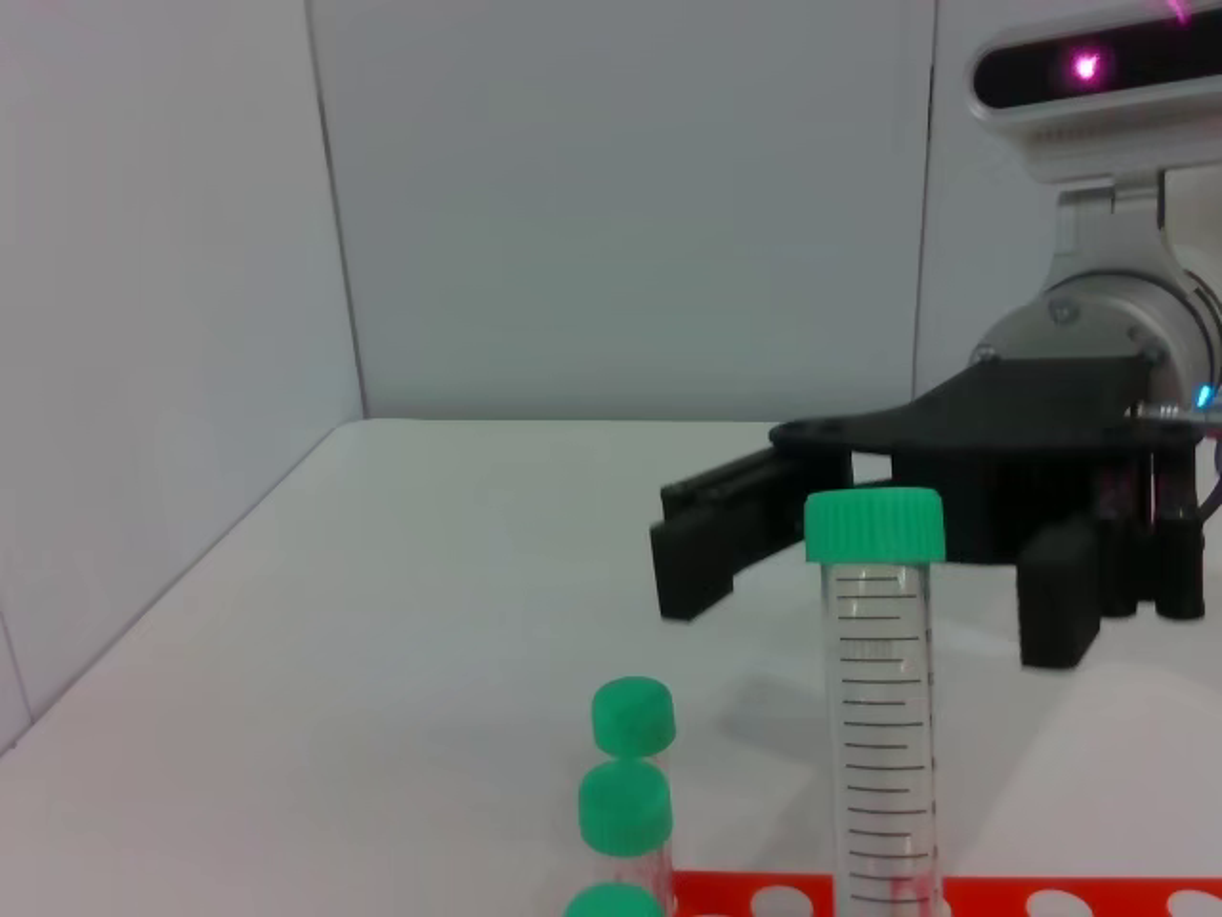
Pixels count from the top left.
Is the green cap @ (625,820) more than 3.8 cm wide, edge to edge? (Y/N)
N
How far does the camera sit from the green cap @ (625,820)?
25.6 cm
